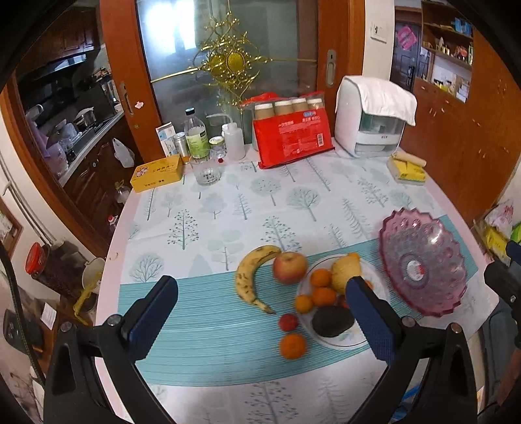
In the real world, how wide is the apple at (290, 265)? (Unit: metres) I'd put it at 0.063 metres.
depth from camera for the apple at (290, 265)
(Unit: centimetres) Approximately 34.5 centimetres.
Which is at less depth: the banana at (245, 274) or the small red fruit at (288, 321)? The small red fruit, by the look of it.
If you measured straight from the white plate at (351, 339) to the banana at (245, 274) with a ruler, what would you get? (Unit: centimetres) Around 24.1 centimetres, point to point.
